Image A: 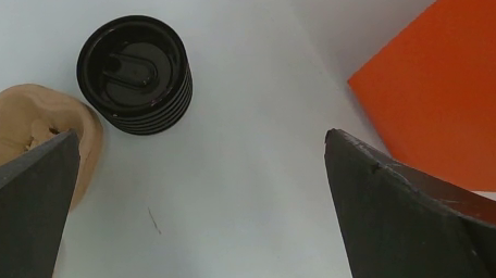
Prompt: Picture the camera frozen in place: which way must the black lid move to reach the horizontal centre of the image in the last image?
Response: right

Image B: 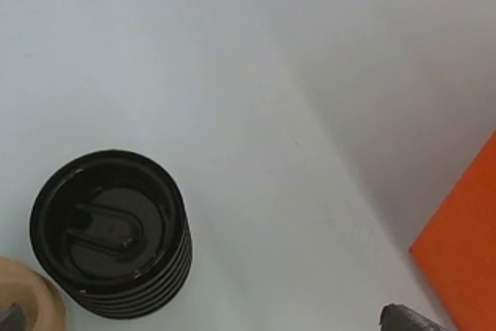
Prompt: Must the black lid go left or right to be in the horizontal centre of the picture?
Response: right

